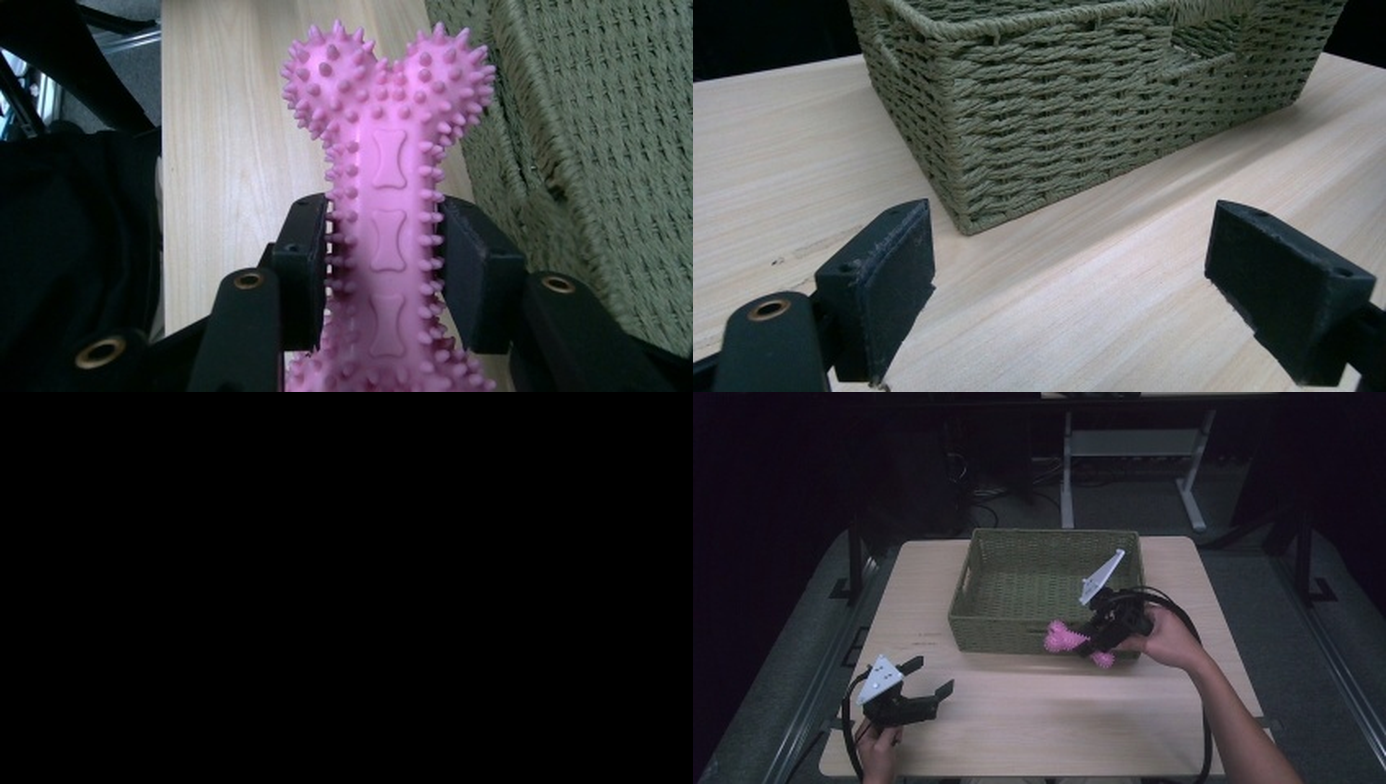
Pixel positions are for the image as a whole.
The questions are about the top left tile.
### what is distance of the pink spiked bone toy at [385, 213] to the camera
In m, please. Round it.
0.07

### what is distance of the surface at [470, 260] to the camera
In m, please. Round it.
0.07

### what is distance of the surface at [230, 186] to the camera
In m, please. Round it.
0.28

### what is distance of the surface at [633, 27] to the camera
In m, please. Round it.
0.25

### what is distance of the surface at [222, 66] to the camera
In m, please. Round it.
0.31

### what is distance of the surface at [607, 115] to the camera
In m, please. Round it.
0.24

